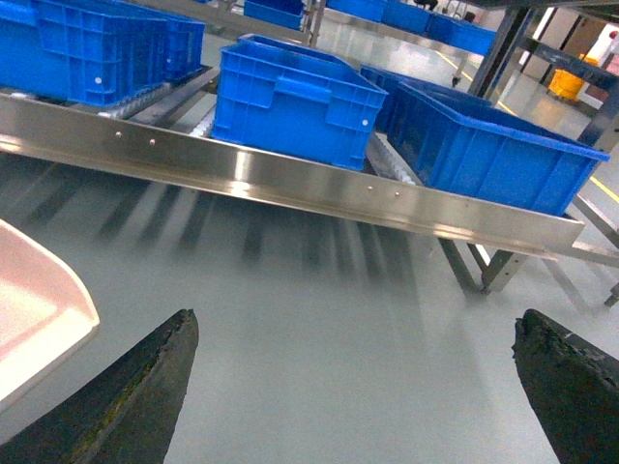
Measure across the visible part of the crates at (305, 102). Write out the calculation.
Actual size ~ 29.3 cm
Edges: (218, 83), (375, 118)
Size in the image = sqrt((375 - 218)**2 + (118 - 83)**2) = 161 px
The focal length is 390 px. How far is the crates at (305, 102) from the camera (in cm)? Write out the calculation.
Distance = focal length * actual size / size in the image = 390 * 29.3 / 161 = 71.0 cm
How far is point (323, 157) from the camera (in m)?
0.770
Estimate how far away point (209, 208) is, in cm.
107.2
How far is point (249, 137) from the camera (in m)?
0.742
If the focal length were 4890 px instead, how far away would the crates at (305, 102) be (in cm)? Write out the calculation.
Distance = focal length * actual size / size in the image = 4890 * 29.3 / 161 = 889.9 cm
